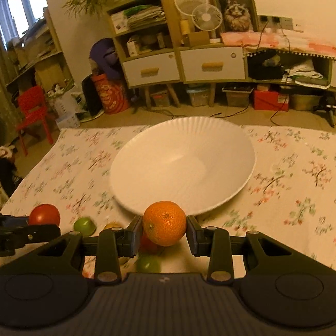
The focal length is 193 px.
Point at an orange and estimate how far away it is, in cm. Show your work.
Position in the image: (164, 223)
Opposite edges: (163, 201), (165, 247)
Apparent span = sqrt((165 - 163)^2 + (247 - 201)^2) = 46 px
Real span: about 3.4 cm
Depth = focal length * real span / apparent span = 193 * 3.4 / 46 = 14.3 cm
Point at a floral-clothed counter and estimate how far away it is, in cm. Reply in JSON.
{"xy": [307, 181], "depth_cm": 22.3}
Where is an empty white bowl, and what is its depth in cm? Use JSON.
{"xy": [183, 165], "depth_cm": 30.7}
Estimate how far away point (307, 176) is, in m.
0.228
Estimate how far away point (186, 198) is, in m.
0.247
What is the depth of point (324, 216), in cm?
17.5
